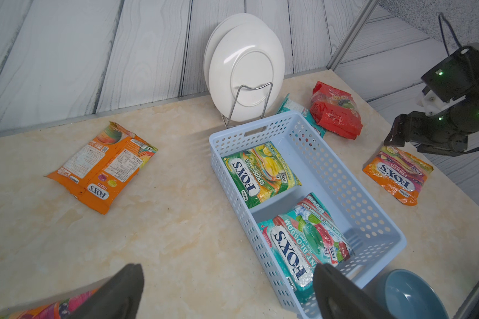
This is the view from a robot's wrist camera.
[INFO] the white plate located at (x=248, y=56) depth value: 15.1in
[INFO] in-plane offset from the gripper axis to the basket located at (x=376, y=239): right: 12.4in; down: 8.3in
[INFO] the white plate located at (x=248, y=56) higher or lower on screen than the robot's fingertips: higher
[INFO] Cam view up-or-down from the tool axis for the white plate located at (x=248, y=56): up
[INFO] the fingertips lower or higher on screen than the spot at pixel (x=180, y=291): higher
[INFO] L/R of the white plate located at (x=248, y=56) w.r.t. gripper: right
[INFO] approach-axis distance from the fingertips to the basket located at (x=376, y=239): 8.1in
